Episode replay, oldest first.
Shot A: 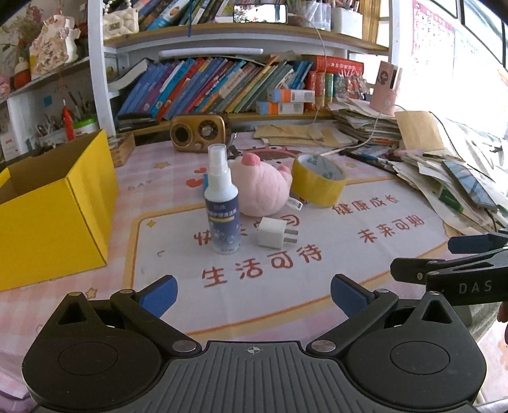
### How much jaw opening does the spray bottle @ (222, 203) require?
32 millimetres

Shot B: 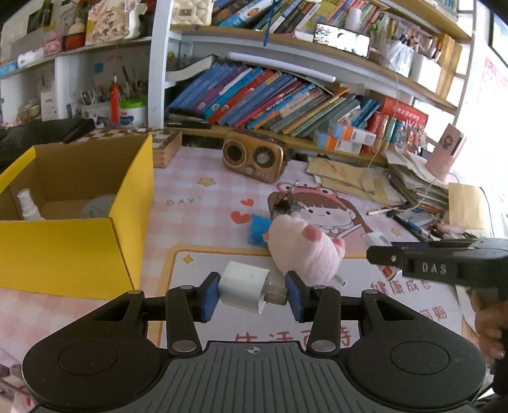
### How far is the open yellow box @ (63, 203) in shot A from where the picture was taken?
174 millimetres

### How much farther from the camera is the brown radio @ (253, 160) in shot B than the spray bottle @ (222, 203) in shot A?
253 millimetres

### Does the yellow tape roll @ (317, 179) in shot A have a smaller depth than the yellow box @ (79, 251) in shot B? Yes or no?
no

